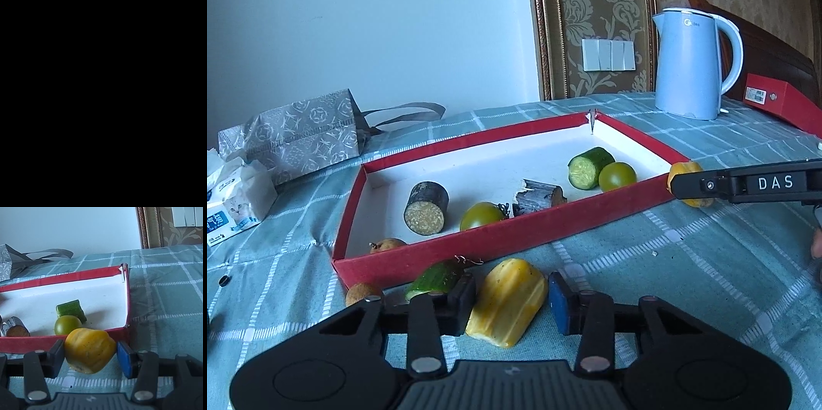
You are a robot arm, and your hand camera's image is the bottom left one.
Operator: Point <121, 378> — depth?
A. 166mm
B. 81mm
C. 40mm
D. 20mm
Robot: A.
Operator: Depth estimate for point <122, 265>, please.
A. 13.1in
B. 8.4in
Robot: A.
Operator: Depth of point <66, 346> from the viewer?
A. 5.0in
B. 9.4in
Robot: A.
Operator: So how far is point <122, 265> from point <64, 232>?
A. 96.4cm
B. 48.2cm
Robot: B.
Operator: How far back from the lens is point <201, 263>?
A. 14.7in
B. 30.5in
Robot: A.
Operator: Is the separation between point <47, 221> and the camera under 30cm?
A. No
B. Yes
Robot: A.
